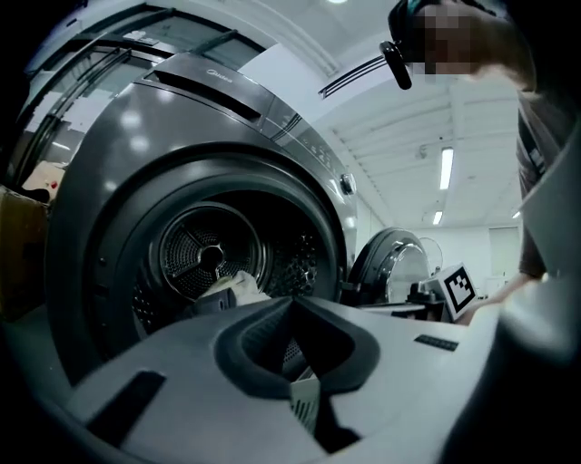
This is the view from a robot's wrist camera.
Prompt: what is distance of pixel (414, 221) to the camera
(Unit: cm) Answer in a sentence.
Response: Pixel (414, 221) lies at roughly 430.3 cm from the camera.

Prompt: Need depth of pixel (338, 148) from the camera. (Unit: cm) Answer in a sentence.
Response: Along the camera's viewing axis, pixel (338, 148) is 209.4 cm out.

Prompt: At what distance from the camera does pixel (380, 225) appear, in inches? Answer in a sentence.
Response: Looking through the camera, pixel (380, 225) is about 169.2 in away.

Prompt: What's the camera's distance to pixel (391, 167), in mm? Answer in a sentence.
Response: Looking through the camera, pixel (391, 167) is about 2319 mm away.

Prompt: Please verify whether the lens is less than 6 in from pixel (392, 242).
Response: no

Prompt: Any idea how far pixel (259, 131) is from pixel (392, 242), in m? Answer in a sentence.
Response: The estimated distance from pixel (392, 242) to pixel (259, 131) is 0.429 m.

